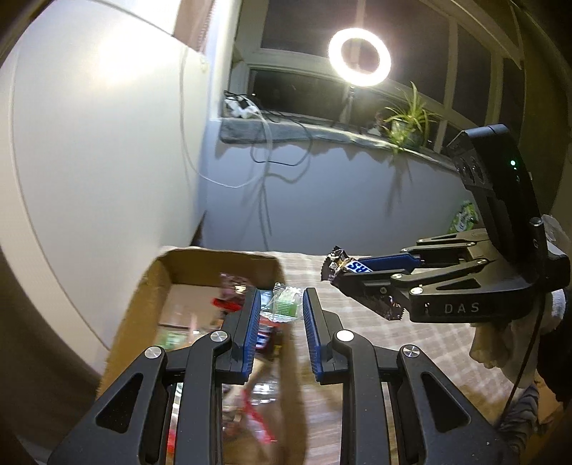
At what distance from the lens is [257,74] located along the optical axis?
1105 mm

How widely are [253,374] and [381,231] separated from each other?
833 mm

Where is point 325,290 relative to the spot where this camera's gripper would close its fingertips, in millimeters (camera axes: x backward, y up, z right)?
(-200, -47, 67)

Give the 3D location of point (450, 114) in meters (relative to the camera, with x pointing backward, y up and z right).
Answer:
(-1.202, 1.018, 1.395)

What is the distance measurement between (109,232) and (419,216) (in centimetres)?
103.5

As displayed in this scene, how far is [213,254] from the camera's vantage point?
282 millimetres

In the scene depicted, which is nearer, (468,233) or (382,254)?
(468,233)

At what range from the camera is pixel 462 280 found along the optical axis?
0.09m

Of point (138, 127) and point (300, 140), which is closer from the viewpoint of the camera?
point (138, 127)

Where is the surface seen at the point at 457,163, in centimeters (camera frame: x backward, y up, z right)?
(-13.0, 6.0, 14.3)

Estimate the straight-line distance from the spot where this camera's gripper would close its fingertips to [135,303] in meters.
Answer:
0.18

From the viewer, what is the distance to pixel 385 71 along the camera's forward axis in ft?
2.09

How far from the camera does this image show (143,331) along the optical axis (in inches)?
7.68

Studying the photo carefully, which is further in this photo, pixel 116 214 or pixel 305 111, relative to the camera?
pixel 305 111

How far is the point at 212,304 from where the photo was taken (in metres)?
0.28

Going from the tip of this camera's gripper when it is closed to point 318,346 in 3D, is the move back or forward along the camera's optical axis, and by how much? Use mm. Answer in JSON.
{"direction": "back", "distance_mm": 56}

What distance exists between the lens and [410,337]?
0.26 metres

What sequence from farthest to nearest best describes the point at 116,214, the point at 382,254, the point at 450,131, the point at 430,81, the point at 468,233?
the point at 450,131 > the point at 430,81 > the point at 382,254 > the point at 116,214 > the point at 468,233

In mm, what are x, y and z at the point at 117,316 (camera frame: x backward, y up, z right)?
(-216, -104, -218)

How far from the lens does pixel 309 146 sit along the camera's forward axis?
66.8cm

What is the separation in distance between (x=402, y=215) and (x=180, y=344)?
90.6cm

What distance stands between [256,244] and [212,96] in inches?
22.46

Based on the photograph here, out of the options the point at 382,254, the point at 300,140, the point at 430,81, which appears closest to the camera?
the point at 300,140

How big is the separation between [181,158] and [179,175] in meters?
0.04

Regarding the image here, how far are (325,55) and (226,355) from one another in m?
1.58

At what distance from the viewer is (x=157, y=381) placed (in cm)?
5.1

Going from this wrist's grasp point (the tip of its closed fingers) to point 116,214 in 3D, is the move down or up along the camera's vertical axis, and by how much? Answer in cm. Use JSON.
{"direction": "up", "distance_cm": 6.5}
